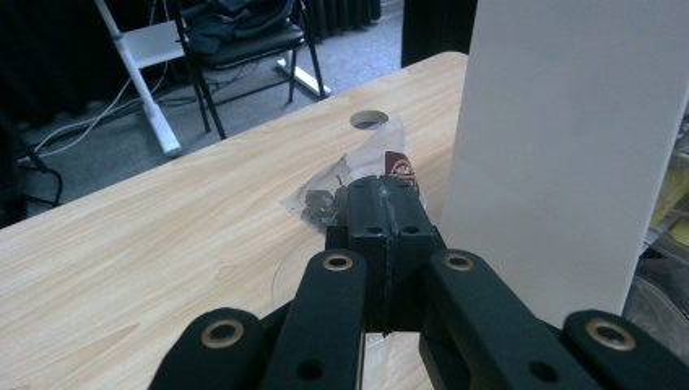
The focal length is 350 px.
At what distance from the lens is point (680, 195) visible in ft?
0.417

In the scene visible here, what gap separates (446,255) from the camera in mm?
77

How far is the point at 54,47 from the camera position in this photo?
63.18 inches

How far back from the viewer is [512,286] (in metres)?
0.201

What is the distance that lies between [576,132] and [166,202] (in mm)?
364

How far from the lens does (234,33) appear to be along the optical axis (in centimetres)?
113.1

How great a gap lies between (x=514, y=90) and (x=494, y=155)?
0.034 metres

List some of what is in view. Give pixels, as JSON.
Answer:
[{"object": "small clear plastic packet", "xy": [368, 158]}]

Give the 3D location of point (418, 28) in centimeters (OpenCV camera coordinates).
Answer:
(25.3, -57.4, 120.7)

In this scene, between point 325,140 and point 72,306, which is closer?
point 72,306

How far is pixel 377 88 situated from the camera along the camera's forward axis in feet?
1.696

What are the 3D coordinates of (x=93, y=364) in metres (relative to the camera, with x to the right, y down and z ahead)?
(-0.179, 0.121, 0.249)

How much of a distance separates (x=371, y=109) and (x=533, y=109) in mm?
345

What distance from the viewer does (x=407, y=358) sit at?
9.36 inches

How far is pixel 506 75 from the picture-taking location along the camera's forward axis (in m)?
0.147

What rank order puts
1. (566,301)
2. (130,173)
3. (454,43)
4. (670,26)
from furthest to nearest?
1. (130,173)
2. (454,43)
3. (566,301)
4. (670,26)

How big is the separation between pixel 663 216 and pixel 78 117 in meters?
2.235

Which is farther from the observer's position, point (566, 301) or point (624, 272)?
point (566, 301)
